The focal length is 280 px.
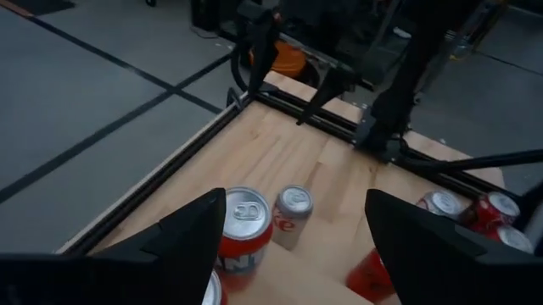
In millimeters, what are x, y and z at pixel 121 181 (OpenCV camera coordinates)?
(-816, 145, 1469)

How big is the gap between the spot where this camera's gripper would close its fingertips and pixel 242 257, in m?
0.15

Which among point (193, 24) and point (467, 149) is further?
point (193, 24)

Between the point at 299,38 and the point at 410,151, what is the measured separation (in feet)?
1.83

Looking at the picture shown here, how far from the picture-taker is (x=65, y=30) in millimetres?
2387

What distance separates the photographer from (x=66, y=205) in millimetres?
1326

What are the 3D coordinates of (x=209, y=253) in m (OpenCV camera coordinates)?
(-0.020, 0.031, 0.087)

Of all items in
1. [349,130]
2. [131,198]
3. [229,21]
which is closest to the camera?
[131,198]

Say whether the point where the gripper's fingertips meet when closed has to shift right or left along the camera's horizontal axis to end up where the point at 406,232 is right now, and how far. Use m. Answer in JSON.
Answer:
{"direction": "right", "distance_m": 0.029}

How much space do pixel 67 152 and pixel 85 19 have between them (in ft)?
5.69

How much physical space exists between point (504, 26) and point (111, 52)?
5621 millimetres

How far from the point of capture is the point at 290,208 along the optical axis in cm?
43.1

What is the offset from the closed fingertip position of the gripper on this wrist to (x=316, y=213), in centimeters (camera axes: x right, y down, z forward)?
(7.9, 10.4, 46.2)

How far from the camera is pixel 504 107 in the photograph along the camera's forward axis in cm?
285.4

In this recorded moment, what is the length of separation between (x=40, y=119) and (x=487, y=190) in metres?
2.21

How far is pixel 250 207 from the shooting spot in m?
0.25

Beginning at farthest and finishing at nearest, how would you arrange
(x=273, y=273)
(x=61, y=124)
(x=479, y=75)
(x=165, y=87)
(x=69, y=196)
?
(x=479, y=75), (x=165, y=87), (x=61, y=124), (x=69, y=196), (x=273, y=273)

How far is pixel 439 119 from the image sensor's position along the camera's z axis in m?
2.46

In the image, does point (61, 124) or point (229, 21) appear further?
point (229, 21)

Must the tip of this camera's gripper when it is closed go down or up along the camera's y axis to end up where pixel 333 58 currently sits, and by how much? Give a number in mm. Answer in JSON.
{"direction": "up", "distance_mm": 126}

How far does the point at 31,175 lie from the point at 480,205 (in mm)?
1865

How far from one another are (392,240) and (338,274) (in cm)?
45.1

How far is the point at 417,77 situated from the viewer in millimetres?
575

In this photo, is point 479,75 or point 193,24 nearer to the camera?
point 193,24

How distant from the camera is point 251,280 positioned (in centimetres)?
31.6

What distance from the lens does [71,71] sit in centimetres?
202.3

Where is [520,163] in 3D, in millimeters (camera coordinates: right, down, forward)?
(521, 17, 572)
